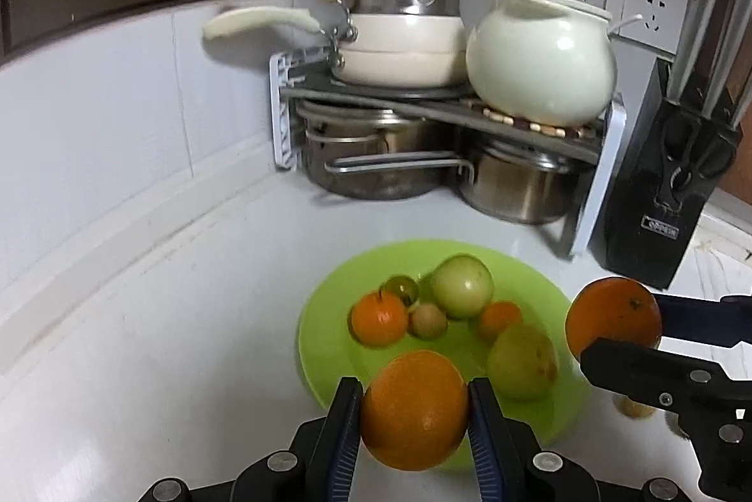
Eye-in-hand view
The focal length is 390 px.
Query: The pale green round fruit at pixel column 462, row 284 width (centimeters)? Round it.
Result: Around 5 cm
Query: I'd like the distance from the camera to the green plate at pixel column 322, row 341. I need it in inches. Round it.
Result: Around 11 in
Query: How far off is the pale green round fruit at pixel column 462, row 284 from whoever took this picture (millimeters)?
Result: Around 292 mm
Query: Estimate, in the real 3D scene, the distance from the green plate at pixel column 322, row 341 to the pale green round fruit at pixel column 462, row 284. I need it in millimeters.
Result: Around 111 mm
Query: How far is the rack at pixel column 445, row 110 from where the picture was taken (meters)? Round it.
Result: Around 0.36 m
